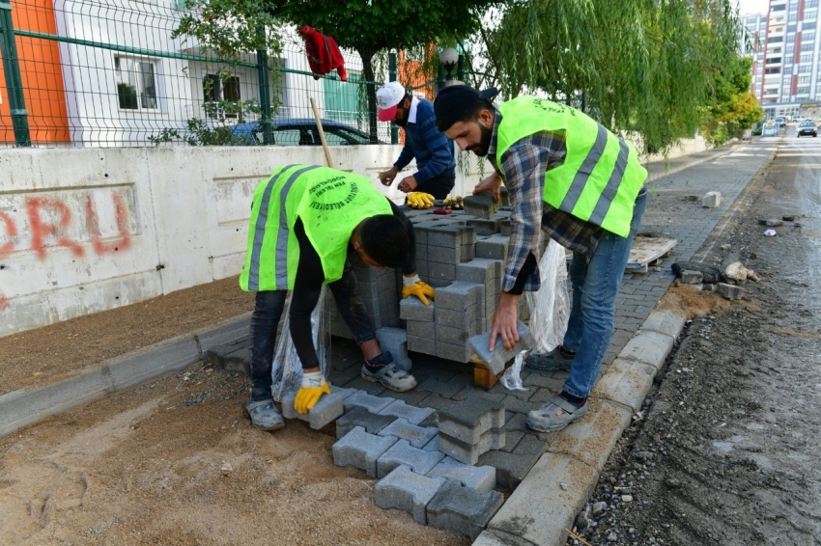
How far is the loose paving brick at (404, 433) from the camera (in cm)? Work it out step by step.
Endpoints: (378, 433), (437, 429)
Actual span ≈ 30.2 cm
Span in the image = sqrt((437 - 378)^2 + (433 - 429)^2) = 59 px
Focal length ≈ 550 px
Depth = focal length * actual span / span in the image = 550 * 30.2 / 59 = 281.5 cm
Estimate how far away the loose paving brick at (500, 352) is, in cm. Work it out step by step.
Endpoints: (480, 360), (527, 325)
Actual span ≈ 28.0 cm
Span in the image = sqrt((527 - 480)^2 + (360 - 325)^2) = 59 px
Depth = focal length * actual span / span in the image = 550 * 28.0 / 59 = 261.0 cm
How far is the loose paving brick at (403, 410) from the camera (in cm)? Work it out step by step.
Endpoints: (378, 413), (435, 410)
Actual span ≈ 31.4 cm
Span in the image = sqrt((435 - 378)^2 + (413 - 410)^2) = 57 px
Depth = focal length * actual span / span in the image = 550 * 31.4 / 57 = 303.0 cm
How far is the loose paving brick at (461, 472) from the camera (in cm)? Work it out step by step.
Endpoints: (431, 470), (496, 484)
Actual span ≈ 29.7 cm
Span in the image = sqrt((496 - 431)^2 + (484 - 470)^2) = 66 px
Depth = focal length * actual span / span in the image = 550 * 29.7 / 66 = 247.5 cm
